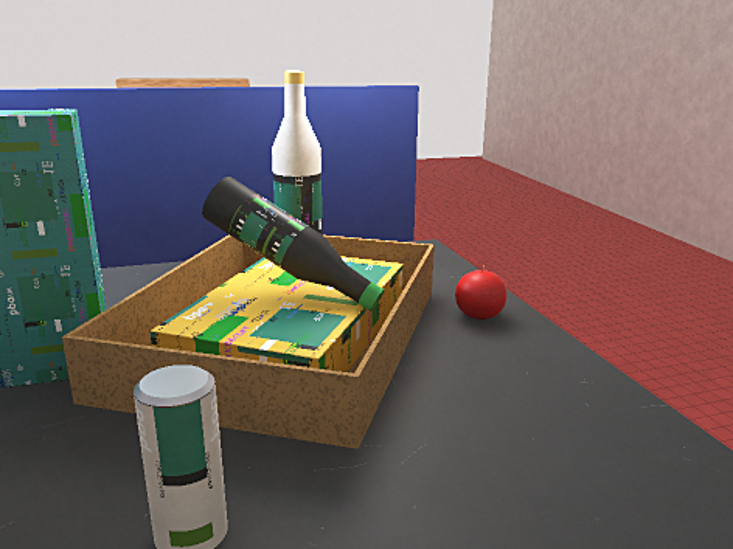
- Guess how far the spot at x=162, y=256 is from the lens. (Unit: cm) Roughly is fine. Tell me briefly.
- The spot at x=162, y=256 sits about 121 cm away.
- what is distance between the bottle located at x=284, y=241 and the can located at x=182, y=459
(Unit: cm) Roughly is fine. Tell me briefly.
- About 35 cm apart.
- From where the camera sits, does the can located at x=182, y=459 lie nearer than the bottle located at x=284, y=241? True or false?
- true
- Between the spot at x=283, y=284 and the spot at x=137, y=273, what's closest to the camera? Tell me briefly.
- The spot at x=283, y=284 is nearer.
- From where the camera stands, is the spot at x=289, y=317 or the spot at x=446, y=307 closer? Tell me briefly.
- The spot at x=289, y=317 is closer.
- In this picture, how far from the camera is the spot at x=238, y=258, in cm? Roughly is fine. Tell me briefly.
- Roughly 100 cm from the viewpoint.
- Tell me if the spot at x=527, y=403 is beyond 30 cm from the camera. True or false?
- true
